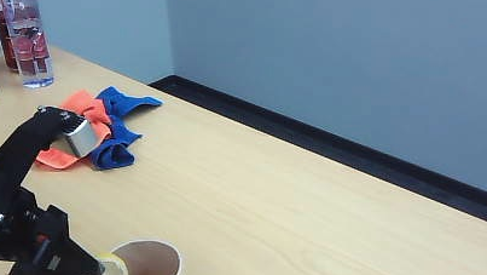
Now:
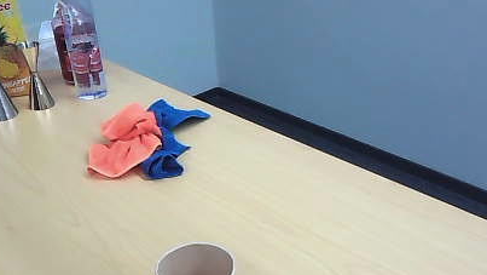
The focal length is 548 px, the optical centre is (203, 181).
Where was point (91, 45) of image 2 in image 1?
[34, 30]
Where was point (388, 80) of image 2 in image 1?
[341, 66]
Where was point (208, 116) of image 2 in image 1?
[160, 104]
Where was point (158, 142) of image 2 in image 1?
[108, 131]
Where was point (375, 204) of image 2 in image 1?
[328, 189]
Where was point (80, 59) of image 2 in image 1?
[23, 46]
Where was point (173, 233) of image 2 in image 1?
[123, 225]
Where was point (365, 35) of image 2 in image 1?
[318, 21]
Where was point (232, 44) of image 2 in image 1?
[186, 31]
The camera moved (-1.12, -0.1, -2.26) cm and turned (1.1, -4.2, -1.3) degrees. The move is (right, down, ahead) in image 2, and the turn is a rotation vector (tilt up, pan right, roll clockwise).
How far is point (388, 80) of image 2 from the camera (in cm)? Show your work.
In image 1: (341, 66)
Lens distortion: small
With the camera's turn undone = (341, 66) rotated by (-1.1, 4.2, 1.3) degrees = (387, 78)
Parallax in y = 78 - 80 = -2 px, too small to triangulate
Depth by eye ≈ 204.7 cm
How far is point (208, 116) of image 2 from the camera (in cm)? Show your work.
In image 1: (160, 104)
Lens distortion: small
With the camera's turn undone = (160, 104) rotated by (-1.1, 4.2, 1.3) degrees = (202, 114)
Parallax in x = 202 - 208 = -6 px, too small to triangulate
Depth by eye ≈ 101.1 cm
